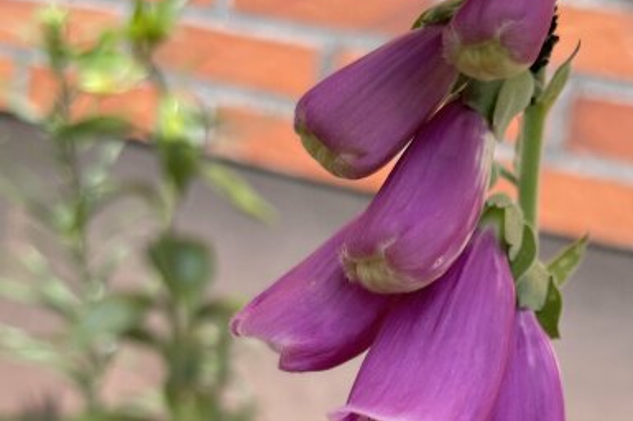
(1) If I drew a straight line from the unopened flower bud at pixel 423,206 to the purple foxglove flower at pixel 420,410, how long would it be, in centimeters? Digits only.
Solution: 3.1
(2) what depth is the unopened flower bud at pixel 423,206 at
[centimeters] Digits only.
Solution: 23.9
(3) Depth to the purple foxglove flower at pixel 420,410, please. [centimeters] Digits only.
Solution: 24.2
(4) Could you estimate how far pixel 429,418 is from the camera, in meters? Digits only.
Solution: 0.241
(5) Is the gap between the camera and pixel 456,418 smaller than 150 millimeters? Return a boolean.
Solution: false
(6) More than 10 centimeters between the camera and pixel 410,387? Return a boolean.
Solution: true
